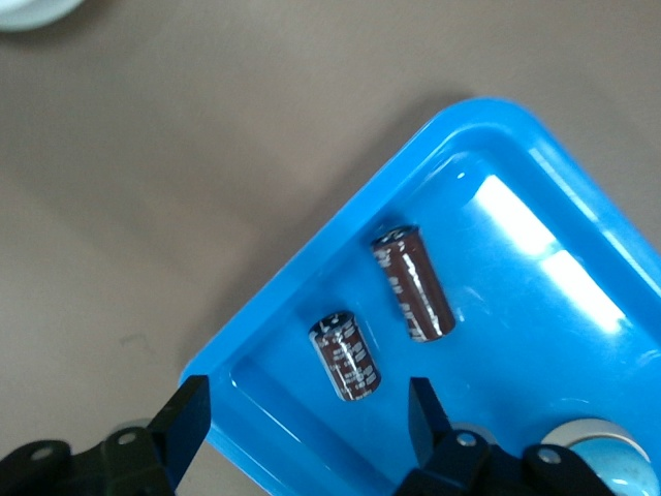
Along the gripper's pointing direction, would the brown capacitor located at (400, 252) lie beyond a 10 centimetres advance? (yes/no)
no

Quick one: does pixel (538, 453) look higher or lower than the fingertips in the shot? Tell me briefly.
In the shot, pixel (538, 453) appears lower than the fingertips.

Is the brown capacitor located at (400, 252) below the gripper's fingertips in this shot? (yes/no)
No.

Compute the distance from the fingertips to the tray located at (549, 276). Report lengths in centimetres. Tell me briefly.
Close to 16 centimetres.

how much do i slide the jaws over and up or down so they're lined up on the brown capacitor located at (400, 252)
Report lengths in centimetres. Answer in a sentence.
Go 4 centimetres right and 6 centimetres up.

